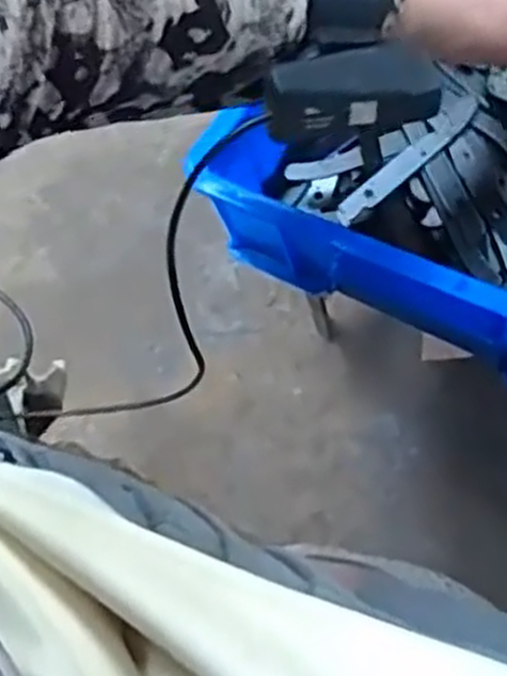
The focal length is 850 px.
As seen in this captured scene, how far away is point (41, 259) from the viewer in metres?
1.374

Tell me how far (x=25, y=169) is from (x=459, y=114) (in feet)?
3.300

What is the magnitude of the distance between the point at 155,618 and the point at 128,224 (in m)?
1.078

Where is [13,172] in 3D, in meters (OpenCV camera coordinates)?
(-0.385, -0.273, 1.401)

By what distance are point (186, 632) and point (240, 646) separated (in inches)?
0.83

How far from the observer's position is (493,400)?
3.777ft

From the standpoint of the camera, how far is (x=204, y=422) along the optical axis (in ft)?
4.105

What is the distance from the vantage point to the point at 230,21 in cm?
32.0

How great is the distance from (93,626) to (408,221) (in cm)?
29.6

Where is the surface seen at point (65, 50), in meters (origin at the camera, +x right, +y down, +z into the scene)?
(-0.066, -0.101, 0.294)

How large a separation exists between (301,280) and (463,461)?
0.681 metres

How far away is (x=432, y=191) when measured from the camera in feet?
1.727

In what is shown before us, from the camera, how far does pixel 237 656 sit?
34.4cm

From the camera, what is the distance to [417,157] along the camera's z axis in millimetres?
532

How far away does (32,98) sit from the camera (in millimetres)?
294

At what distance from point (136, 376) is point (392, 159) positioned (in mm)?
811

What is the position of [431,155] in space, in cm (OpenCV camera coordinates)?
(11.5, -11.8, 53.1)

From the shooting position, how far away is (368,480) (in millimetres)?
1213
